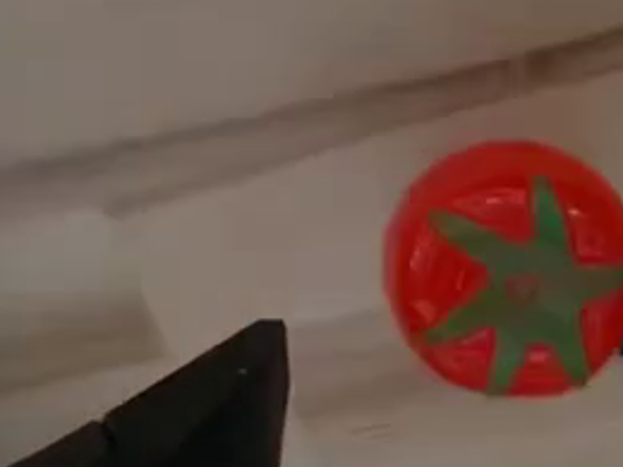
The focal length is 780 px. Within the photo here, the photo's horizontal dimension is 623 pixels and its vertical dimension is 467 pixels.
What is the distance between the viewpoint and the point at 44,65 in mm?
204

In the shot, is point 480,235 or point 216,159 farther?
point 216,159

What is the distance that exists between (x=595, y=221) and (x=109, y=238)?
0.129 metres

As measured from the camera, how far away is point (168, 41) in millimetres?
195

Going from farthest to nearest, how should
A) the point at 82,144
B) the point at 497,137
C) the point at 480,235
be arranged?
the point at 82,144 > the point at 497,137 > the point at 480,235

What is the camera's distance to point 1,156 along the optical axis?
0.704ft

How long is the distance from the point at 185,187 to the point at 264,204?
21 mm

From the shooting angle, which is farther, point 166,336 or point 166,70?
point 166,336

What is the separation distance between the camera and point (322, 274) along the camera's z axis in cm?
20.6

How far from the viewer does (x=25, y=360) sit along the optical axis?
0.771 feet

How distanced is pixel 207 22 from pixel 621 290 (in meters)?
0.115

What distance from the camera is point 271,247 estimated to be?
207 millimetres

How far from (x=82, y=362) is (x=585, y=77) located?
0.519 ft

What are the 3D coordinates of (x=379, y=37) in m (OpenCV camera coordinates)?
(0.017, -0.046, 0.183)

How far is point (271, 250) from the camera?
0.680 feet

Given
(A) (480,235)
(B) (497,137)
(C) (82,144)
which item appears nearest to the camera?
(A) (480,235)

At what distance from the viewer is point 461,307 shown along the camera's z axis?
15.1 centimetres

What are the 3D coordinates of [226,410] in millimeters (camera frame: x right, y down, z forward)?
(-8, 18, 82)

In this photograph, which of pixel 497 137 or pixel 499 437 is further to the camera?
pixel 499 437

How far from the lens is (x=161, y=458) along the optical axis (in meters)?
0.069

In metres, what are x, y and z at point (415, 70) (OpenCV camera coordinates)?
(0.025, -0.039, 0.184)

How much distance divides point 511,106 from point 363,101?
3.6cm

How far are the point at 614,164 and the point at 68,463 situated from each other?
150 mm
